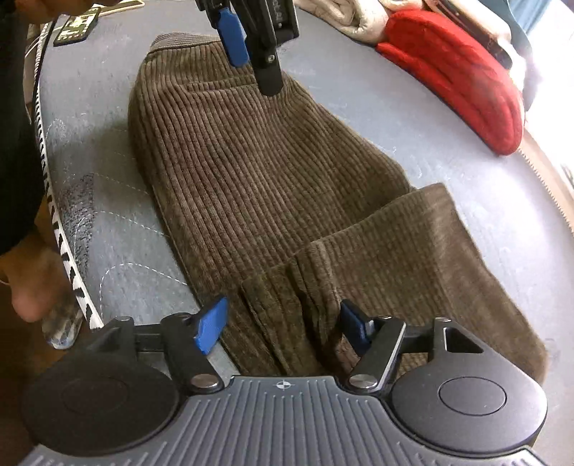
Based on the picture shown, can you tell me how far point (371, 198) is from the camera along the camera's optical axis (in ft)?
0.821

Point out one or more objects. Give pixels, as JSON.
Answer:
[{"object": "pants", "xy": [250, 172]}]

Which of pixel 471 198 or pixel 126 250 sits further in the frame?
pixel 471 198

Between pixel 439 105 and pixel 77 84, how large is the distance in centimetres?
93.3

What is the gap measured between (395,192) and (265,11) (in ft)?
0.672

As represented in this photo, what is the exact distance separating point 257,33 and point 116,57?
0.454 m

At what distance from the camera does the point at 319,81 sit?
461mm

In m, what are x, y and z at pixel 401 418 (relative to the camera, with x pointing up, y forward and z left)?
(-0.038, 0.043, -0.025)

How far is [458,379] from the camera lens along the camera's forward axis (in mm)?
52

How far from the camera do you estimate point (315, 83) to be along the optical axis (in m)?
0.453

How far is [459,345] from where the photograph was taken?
0.239 feet

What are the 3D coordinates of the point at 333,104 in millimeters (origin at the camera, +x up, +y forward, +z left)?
(243, 431, -92)

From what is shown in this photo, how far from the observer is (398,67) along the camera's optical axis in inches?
28.42

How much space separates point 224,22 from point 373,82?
53.6cm

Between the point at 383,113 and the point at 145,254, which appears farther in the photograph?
the point at 383,113

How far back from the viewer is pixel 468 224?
0.390 meters

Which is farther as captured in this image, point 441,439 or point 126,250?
point 126,250

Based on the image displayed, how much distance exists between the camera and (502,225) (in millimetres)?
441
